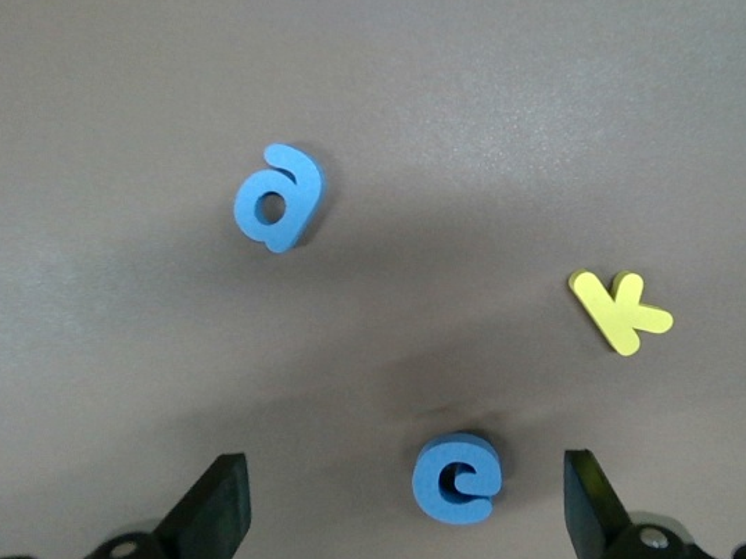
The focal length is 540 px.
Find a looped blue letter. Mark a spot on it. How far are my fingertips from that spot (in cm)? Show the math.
Where the fingertips would meet: at (407, 459), depth ≈ 16.4 cm
Looped blue letter: at (296, 175), depth ≈ 17.4 cm
Ahead = object depth − fingertip depth = 17.4 − 16.4 = 1.0 cm
Right of the fingertips ≈ -3.7 cm
Down from the fingertips ≈ -8.9 cm
Straight-line distance = √(ahead² + right² + down²) = √(1.0² + (-3.7)² + (-8.9)²) = 9.7 cm
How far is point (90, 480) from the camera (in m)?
0.19
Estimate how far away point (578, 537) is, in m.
0.13
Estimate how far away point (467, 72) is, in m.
0.18
